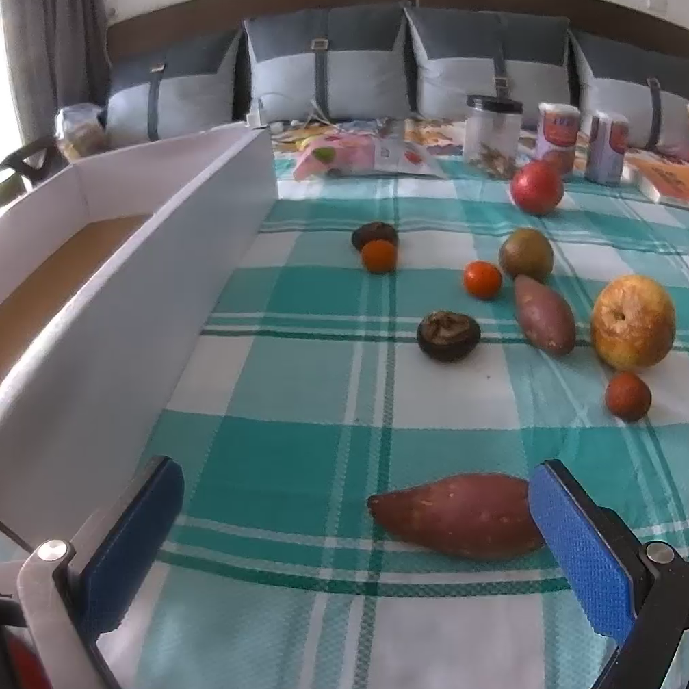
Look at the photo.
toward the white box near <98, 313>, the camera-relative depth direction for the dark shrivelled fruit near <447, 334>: closer
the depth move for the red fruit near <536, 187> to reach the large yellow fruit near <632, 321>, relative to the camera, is closer
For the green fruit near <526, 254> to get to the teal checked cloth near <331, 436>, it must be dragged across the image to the left.
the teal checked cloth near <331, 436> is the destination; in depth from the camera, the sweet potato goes farther
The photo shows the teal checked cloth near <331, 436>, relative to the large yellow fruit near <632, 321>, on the left.
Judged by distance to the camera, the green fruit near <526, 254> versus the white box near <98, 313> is farther.
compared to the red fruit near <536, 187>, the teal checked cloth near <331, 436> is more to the left in this shot.
